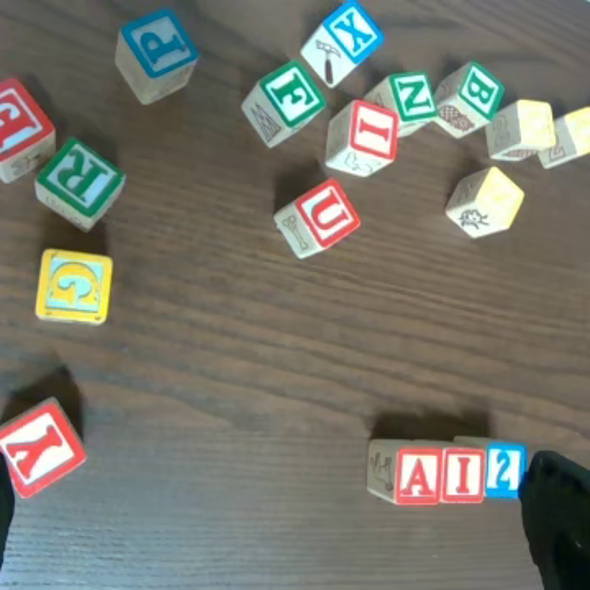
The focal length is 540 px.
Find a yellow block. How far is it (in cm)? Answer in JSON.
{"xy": [74, 284], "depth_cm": 23.6}
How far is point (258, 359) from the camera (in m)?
0.295
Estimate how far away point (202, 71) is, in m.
0.300
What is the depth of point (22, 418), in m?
0.224
